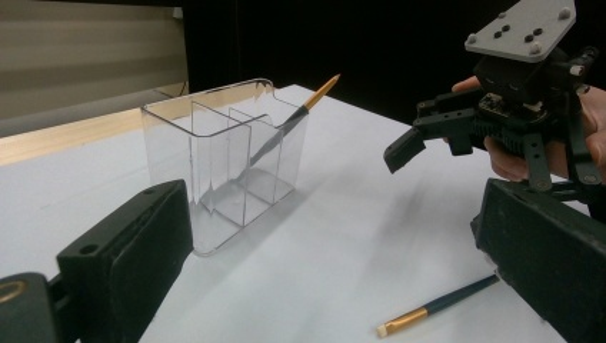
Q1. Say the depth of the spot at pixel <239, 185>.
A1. Approx. 0.229 m

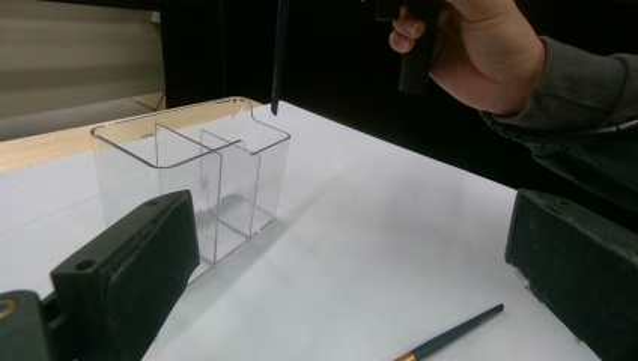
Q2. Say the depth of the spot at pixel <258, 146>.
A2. Approx. 0.285 m

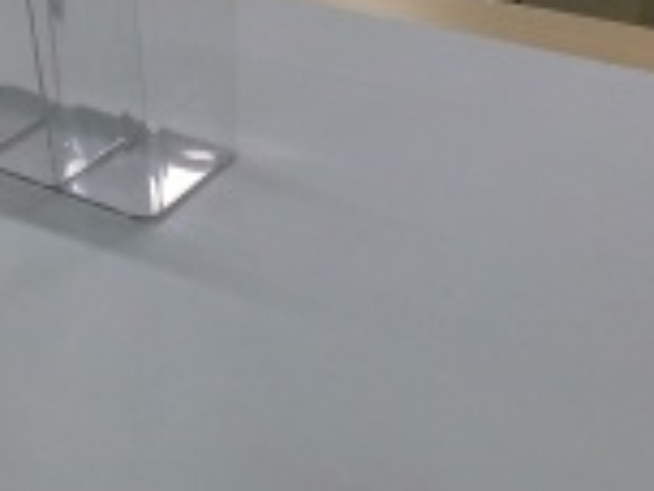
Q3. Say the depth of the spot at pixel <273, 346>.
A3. Approx. 0.269 m

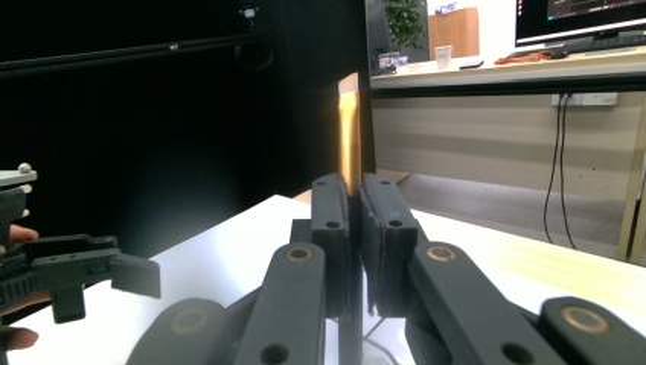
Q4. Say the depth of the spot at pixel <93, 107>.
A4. Approx. 1.061 m

